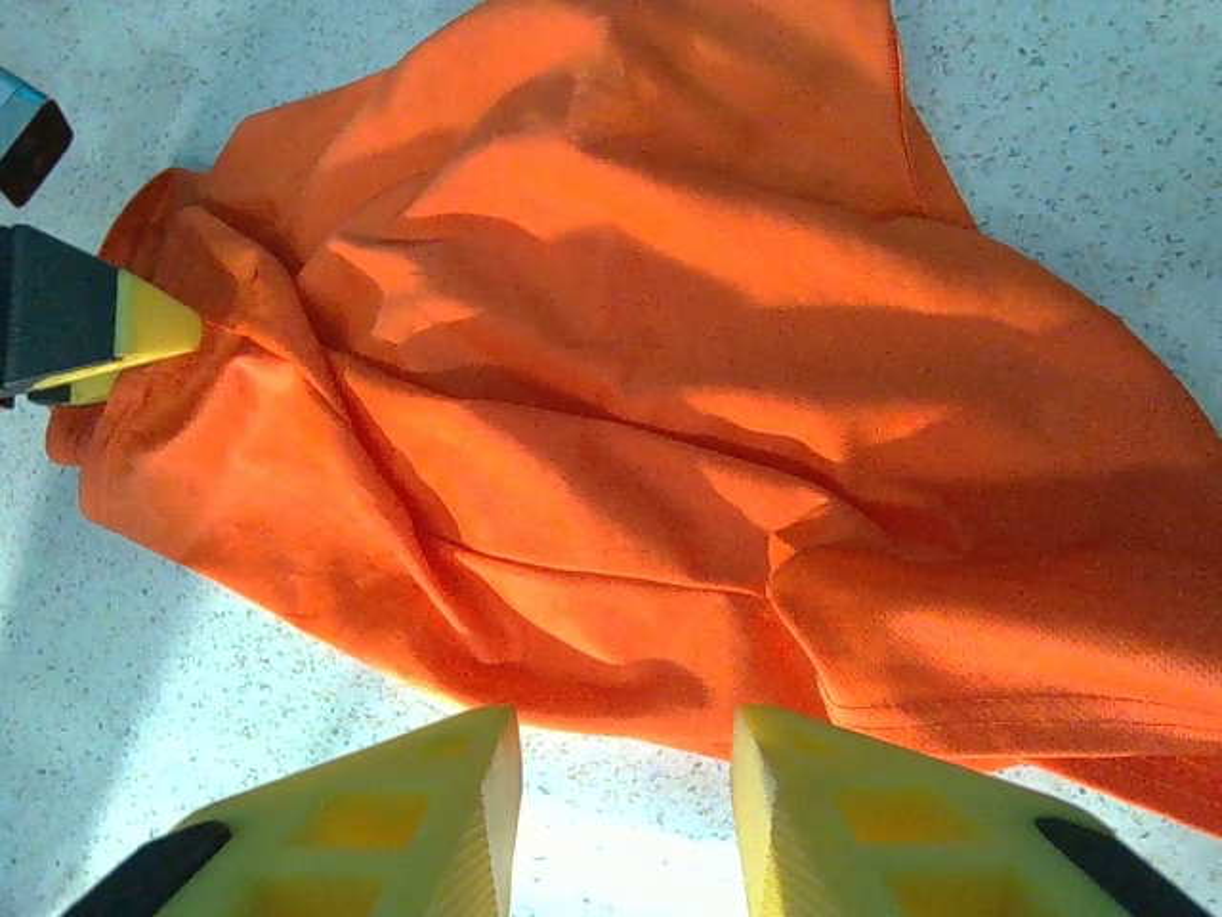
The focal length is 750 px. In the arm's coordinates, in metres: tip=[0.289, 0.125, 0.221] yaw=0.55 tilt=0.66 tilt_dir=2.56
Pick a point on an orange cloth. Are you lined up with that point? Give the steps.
Orange cloth: pixel (621, 400)
Spot straight below the gripper: (783, 628)
Gap right in the image ≈ -0.057 m
Gap up in the image ≈ 0.084 m
Image right, in the arm's axes = (cos(yaw), sin(yaw)) = (cos(0.55), sin(0.55)) = (0.853, 0.523)
Image up, in the arm's axes = (-sin(yaw), cos(yaw)) = (-0.523, 0.853)
Move = gap right * image right + gap up * image up = -0.057 * (0.853, 0.523) + 0.084 * (-0.523, 0.853) = (-0.093, 0.042) m
New position = tip + move = (0.289, 0.125) + (-0.093, 0.042) = (0.196, 0.167) m
Length of the move = sqrt((-0.093)^2 + 0.042^2) = 0.102 m
Lined up (within 0.02 m)? 0.102 >= 0.02, so no
